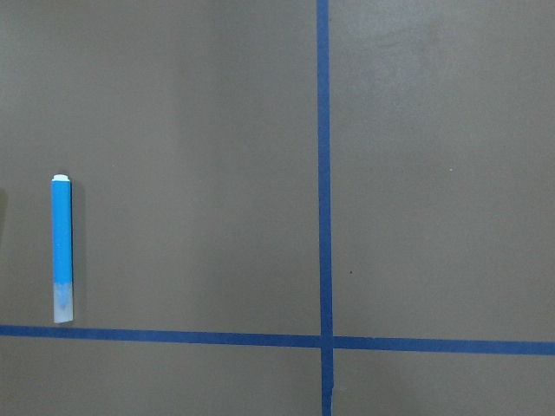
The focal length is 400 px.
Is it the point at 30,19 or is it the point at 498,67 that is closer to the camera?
the point at 498,67

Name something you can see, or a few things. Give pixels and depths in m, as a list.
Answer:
- blue pen (61, 251): 0.362 m

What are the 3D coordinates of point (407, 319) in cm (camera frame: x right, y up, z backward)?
(10.4, -9.1, -32.3)

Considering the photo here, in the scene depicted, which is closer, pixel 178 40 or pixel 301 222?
pixel 301 222

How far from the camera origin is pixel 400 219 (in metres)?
0.327

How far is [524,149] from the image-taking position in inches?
12.39

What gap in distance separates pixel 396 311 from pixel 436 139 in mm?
144

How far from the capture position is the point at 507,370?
309 millimetres

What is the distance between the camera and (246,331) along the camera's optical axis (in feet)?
1.125

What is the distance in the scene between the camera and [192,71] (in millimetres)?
362

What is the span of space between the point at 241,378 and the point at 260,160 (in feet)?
0.615

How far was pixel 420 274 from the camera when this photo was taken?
0.323 m

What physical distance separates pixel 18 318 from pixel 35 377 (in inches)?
2.26

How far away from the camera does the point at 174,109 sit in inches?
14.29

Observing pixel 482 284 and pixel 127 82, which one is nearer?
pixel 482 284

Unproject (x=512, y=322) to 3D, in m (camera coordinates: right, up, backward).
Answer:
(0.182, -0.091, -0.310)

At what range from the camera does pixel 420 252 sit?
32.4 centimetres

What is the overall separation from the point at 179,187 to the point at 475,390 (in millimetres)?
295
